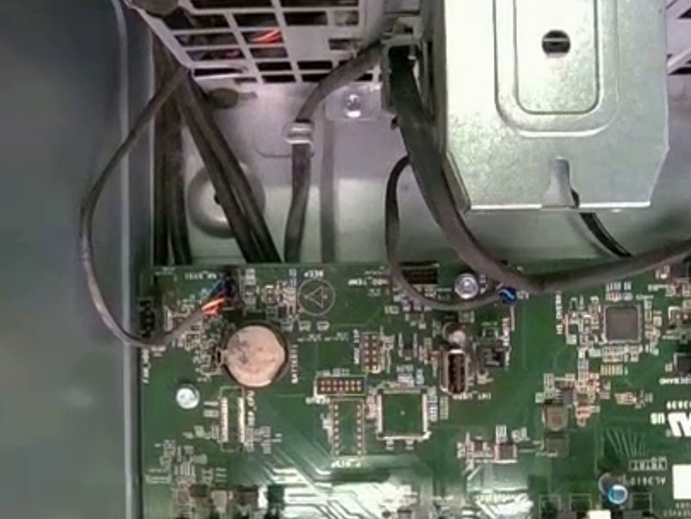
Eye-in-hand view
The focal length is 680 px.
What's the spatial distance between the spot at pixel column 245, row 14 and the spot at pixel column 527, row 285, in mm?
Best guess: 110 mm.
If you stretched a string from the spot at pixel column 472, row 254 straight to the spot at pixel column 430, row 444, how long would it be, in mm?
83 mm or so.
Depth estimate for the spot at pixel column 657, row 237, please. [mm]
Approximately 238 mm.
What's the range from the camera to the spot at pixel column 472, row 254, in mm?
Looks like 171 mm.
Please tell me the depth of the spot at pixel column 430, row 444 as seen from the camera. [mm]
The camera is 225 mm from the spot at pixel column 430, row 444.
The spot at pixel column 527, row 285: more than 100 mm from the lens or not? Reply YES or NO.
YES
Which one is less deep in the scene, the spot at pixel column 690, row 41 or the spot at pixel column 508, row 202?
The spot at pixel column 508, row 202.
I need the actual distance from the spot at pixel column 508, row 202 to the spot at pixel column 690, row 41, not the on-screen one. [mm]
98 mm or so.
